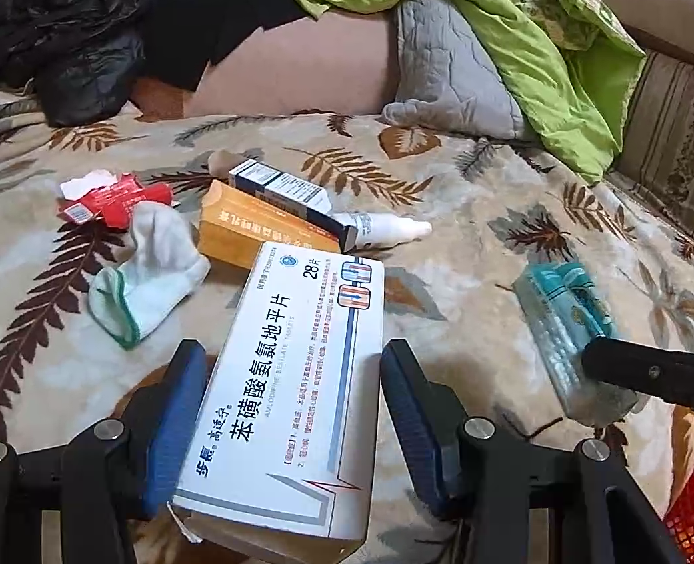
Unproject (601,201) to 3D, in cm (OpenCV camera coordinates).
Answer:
(41.3, -11.6, 56.0)

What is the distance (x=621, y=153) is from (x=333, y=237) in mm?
734

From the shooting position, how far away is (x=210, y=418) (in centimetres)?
10.3

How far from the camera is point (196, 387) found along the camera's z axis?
0.104 meters

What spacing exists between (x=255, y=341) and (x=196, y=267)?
0.137 meters

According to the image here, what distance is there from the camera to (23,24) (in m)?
0.368

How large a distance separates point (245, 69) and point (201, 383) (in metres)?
0.617

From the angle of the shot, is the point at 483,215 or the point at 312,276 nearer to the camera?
the point at 312,276

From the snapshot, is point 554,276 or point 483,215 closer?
point 554,276

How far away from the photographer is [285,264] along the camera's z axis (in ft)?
0.513

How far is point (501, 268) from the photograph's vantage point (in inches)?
14.01

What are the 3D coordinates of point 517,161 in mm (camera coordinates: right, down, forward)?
(287, -191, 617)

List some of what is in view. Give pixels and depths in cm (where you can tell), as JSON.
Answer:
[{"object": "white sock", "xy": [151, 276], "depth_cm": 23.6}, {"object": "red torn wrapper", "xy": [111, 203]}, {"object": "black jacket", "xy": [57, 33], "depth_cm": 38.9}, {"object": "orange box", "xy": [257, 236]}, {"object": "white medicine box", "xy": [291, 386], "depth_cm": 11.6}, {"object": "white spray bottle", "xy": [387, 229], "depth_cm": 33.9}]

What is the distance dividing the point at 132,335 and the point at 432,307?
20.5 centimetres

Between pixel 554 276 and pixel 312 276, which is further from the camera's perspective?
pixel 554 276

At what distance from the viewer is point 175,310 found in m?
0.248

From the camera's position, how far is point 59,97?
1.366ft

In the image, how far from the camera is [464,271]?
13.55 inches
